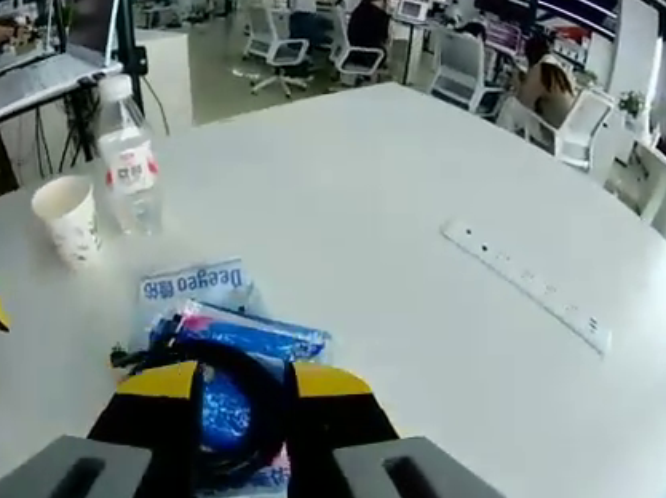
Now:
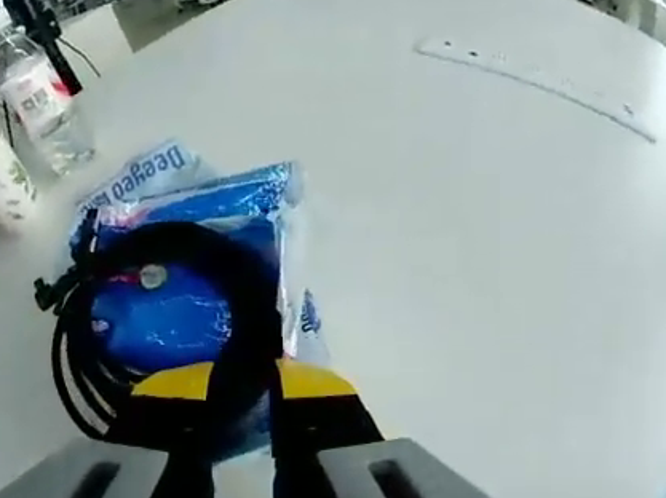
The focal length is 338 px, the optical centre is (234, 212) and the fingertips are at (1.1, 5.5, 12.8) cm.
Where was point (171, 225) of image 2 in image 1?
[230, 349]
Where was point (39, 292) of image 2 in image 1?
[114, 354]
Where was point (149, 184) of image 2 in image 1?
[209, 291]
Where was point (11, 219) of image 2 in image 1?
[75, 259]
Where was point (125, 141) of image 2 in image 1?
[190, 229]
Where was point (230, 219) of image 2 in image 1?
[273, 359]
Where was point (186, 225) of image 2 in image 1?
[240, 353]
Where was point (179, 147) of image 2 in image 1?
[241, 271]
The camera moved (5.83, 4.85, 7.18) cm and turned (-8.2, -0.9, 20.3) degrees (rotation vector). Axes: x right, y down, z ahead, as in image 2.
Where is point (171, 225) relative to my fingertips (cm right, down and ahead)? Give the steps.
In image 1: (230, 349)
Lens distortion: small
Without the rotation = (230, 349) rotated by (8.2, 0.9, -20.3) degrees = (273, 289)
Parallax in x = 273 - 171 = 102 px
Pixels from centre = 273 - 234 = 39 px
Depth = (focal length * move right - pixels from centre * move ahead) / parallax = (338 * 5.83 - 39 * 7.18) / 102 = (1970.54 - 280.02) / 102 = 1690.52 / 102 = 16.6 cm
Right of the camera = (x - centre x) * depth / focal length = (171 - 234) * 16.6 / 338 = -3.1 cm
Down from the camera = (y - centre y) * depth / focal length = (225 - 212) * 16.6 / 338 = 0.6 cm
Offset = (right, down, depth) - fingertips = (-3.1, 0.6, 16.6) - (1.1, 5.5, 12.8) = (-4.2, -4.9, 3.8) cm
If I closed now, would that point be between the fingertips? no
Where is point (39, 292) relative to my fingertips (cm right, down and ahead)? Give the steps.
In image 1: (114, 354)
Lens distortion: too large to triangulate
Depth: about 15.6 cm
Right of the camera: about -10.5 cm
Down from the camera: about 4.3 cm
Offset = (right, down, depth) - fingertips = (-10.5, 4.3, 15.6) - (1.1, 5.5, 12.8) = (-11.6, -1.2, 2.8) cm
If I closed now, would that point be between the fingertips? no
